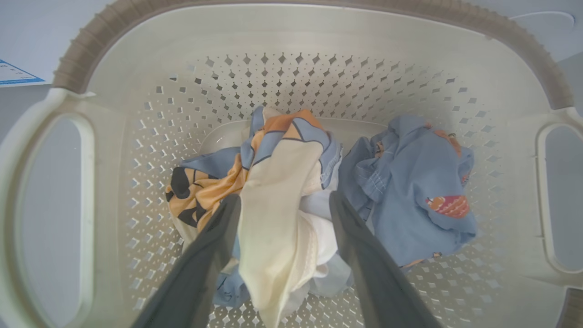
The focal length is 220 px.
Operator: I'd like to know which is nearer the camera: the spot at pixel 439,294 or the cream fabric seen at 284,201.
Robot: cream fabric seen at 284,201
Operator: Depth comparison between the spot at pixel 303,164 and the spot at pixel 470,308: which is farther?
Robot: spot at pixel 470,308
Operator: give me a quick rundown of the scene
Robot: The camera looks down into a pale basket with perforated sides and a brownish rim section. Crumpled cloth items in blue-grey, cream and orange lie at the bottom. Two dark gripper fingers reach in from the lower edge of the view.
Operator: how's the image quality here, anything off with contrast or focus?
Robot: The image looks hazy and low in contrast, with the dark gripper fingers appearing soft.
Operator: Along the viewing direction, how far away is the spot at pixel 516,287, in inches? Leave out the unit.
Robot: 5.9
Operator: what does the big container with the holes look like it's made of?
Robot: Molded plastic
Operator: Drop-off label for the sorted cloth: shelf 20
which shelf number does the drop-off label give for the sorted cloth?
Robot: Shelf 20
Operator: Depth to the spot at pixel 541,128, please. Give it in inches. Leave out the unit.
Robot: 5.4
